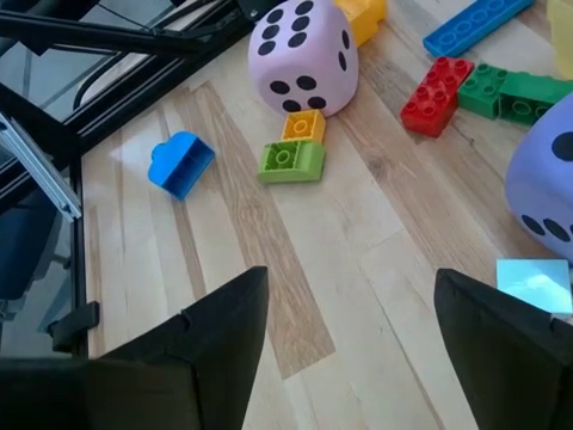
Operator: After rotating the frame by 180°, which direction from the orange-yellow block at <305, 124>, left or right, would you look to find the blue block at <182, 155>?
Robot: right
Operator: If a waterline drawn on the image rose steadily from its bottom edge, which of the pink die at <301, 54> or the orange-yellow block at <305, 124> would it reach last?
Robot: the pink die
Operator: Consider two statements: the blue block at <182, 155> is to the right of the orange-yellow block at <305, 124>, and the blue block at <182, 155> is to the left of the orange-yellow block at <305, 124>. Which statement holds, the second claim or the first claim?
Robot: the second claim
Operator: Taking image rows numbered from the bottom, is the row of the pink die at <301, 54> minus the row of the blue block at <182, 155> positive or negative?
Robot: positive
